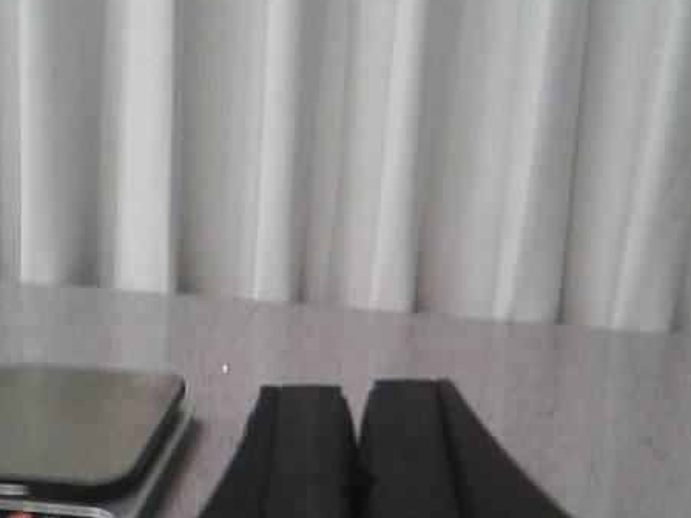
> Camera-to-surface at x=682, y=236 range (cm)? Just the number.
80.5
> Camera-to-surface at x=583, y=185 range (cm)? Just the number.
80.1
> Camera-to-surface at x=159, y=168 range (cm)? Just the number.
81.2
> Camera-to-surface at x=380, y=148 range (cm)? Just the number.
80.3
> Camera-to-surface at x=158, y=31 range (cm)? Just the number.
78.0
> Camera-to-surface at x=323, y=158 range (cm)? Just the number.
81.7
